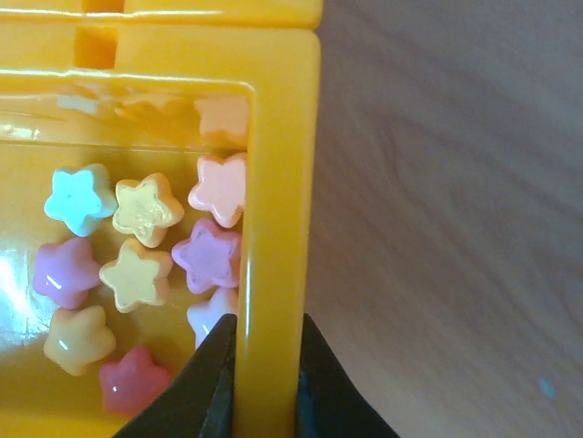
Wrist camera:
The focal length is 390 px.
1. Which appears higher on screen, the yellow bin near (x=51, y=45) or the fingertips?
the yellow bin near (x=51, y=45)
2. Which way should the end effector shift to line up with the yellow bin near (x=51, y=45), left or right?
left
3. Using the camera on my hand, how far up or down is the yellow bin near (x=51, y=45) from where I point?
0.066 meters up
